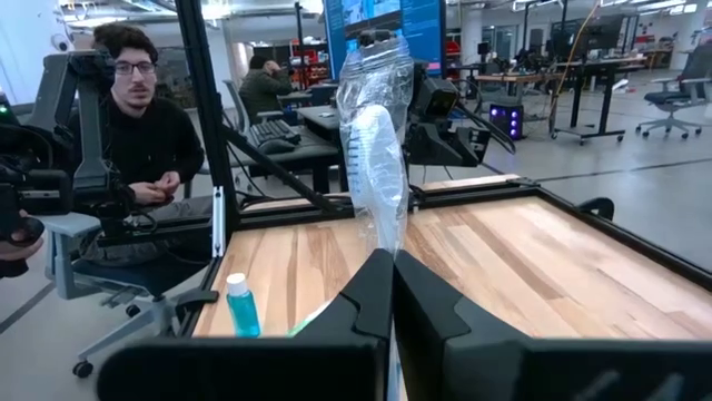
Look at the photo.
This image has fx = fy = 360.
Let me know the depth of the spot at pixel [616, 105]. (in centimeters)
578.1cm
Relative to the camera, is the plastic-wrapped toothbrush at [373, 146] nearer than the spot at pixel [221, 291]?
yes
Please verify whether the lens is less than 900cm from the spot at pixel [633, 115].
yes
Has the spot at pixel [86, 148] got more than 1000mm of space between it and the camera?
no
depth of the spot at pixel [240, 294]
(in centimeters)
45.7cm
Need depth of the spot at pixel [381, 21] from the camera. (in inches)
49.1in
